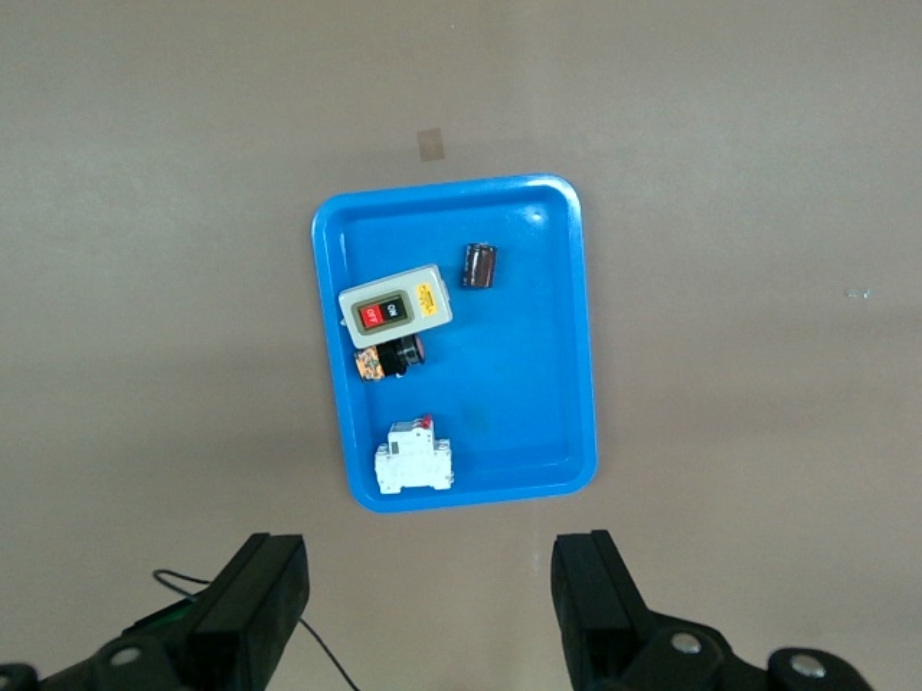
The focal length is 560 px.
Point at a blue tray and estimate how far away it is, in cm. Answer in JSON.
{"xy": [504, 380], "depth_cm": 60.2}
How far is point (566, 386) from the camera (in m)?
0.60
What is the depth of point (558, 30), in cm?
53.9
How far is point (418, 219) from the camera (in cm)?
56.9
